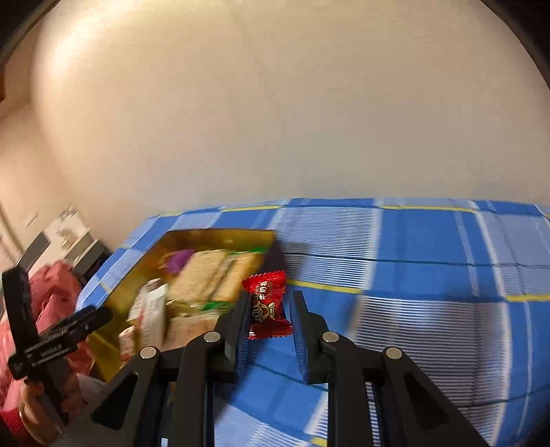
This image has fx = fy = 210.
Q1. What depth does the camera see the spot at (254,322) at? Roughly is fine. Tell me briefly.
A1. Roughly 11 cm.

Q2. How far away from the viewer does the spot at (158,83) sit? Roughly is fine. Tell me briefly.
A2. It's roughly 36 cm from the lens.

Q3. How far does the spot at (254,322) sit from the spot at (354,202)? Roughly is fine. Tell me briefly.
A3. It comes to 30 cm.

